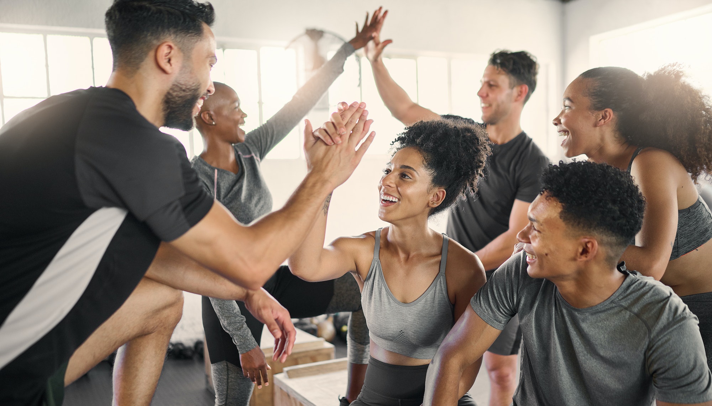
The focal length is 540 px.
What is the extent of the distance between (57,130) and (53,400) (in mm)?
632

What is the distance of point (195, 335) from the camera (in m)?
4.61

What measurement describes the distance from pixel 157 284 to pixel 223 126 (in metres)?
0.99

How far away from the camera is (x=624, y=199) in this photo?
1.34m

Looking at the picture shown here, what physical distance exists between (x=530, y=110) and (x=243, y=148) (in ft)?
15.8

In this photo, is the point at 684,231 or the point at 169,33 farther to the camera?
the point at 684,231

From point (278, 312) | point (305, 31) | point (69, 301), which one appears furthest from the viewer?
point (305, 31)

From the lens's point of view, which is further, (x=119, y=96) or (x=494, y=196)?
(x=494, y=196)

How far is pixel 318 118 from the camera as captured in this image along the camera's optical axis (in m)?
4.98

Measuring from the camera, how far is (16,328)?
1.17m

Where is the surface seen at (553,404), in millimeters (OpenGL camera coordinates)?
(507, -518, -1386)

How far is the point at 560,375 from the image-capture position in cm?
135

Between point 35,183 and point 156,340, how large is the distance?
651mm

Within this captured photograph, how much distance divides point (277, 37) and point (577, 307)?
4352 millimetres

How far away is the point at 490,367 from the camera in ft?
8.52

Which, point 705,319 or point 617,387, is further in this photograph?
point 705,319

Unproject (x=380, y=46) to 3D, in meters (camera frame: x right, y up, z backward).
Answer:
(0.13, 0.82, -2.84)

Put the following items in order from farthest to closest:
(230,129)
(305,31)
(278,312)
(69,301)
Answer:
(305,31) → (230,129) → (278,312) → (69,301)

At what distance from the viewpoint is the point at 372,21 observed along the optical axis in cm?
285

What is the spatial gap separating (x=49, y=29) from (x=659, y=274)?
180 inches

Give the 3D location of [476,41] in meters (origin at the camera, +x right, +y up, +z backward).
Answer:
(1.36, 1.82, -6.06)

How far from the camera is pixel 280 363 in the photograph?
3143 mm

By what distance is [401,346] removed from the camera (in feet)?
5.52
